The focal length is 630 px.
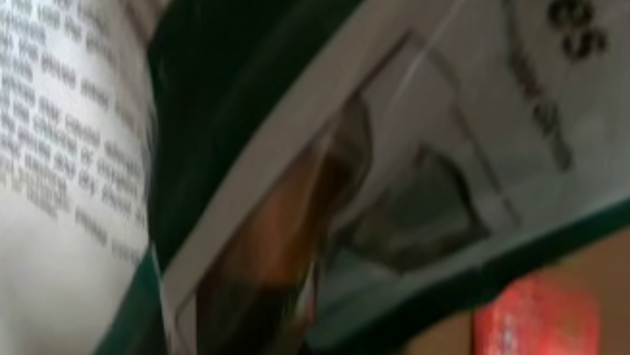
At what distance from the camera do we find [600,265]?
595 millimetres

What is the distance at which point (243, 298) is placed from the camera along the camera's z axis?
0.070 m

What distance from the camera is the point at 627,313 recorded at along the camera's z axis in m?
0.587

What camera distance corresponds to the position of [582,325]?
0.556 m
